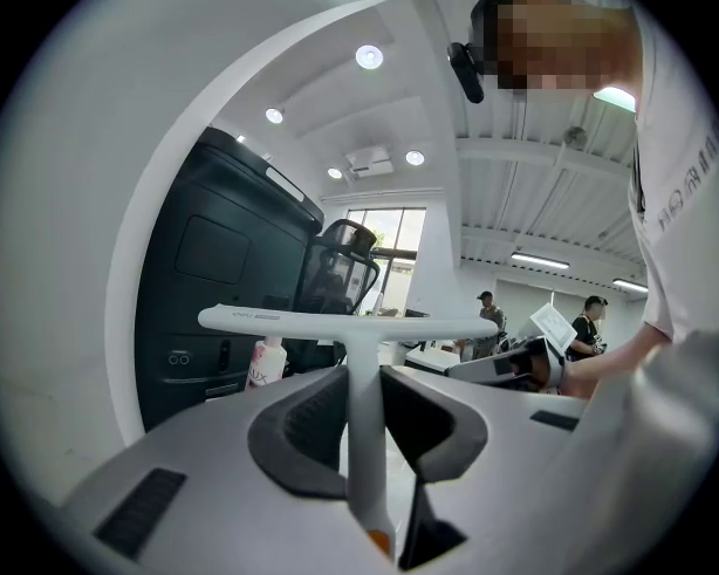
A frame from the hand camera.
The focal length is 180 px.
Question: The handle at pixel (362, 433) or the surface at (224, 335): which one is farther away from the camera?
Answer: surface at (224, 335)

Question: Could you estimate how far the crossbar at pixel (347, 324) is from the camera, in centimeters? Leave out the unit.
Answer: 11

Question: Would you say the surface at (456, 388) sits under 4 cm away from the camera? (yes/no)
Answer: no

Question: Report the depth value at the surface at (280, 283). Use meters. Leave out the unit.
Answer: 0.51

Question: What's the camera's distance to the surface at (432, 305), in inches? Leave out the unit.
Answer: 173

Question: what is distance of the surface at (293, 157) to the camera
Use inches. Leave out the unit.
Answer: 180

